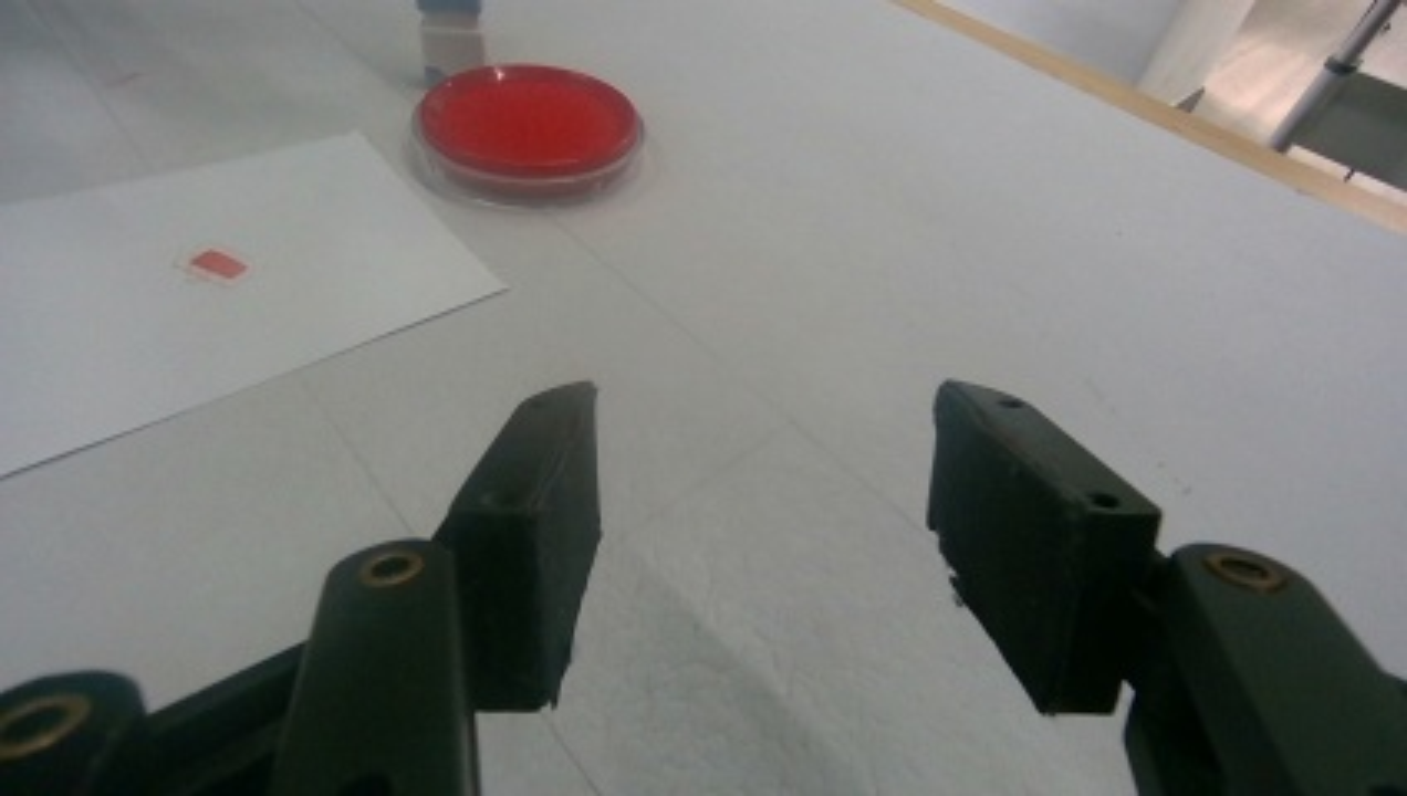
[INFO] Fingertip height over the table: 5.5 centimeters
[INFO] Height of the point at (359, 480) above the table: 0.0 centimeters
